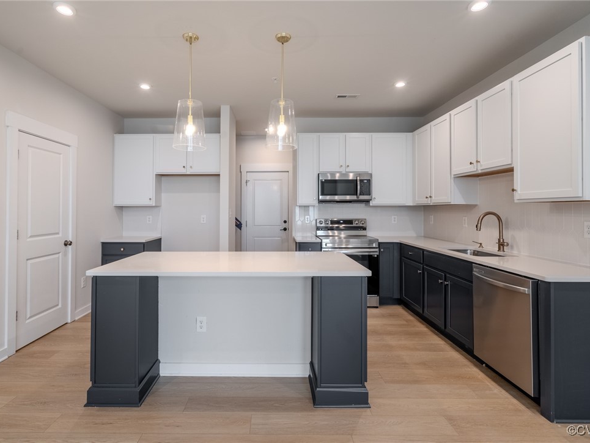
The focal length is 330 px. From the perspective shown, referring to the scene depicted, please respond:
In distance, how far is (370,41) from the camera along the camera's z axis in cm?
256

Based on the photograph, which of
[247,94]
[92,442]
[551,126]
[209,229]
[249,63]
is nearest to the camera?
[92,442]

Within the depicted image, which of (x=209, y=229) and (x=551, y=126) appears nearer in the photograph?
(x=551, y=126)

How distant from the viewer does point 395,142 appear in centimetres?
439

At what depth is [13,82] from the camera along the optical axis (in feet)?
9.02

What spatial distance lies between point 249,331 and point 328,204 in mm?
2630

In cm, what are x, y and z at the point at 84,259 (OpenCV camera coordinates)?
(-239, 43, 376)

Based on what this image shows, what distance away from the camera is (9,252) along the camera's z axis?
2708 mm

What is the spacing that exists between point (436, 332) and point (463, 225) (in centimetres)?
124

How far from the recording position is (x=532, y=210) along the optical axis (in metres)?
2.63

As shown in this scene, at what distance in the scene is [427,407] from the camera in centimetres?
198

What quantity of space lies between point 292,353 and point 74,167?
9.88 feet

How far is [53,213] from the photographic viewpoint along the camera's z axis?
3258mm

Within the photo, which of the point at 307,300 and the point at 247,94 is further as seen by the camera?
the point at 247,94

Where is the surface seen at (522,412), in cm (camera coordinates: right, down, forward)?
(134, 112, 191)

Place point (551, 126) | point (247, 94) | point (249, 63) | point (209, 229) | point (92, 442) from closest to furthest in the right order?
1. point (92, 442)
2. point (551, 126)
3. point (249, 63)
4. point (247, 94)
5. point (209, 229)

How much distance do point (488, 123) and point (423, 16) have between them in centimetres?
106

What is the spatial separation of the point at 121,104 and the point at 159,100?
0.56m

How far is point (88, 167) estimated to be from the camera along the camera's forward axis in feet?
12.6

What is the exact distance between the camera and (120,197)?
14.4 ft

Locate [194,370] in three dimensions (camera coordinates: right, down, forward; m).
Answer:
(-0.72, 1.07, 2.37)

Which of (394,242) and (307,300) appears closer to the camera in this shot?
(307,300)

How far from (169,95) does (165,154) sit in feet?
2.84
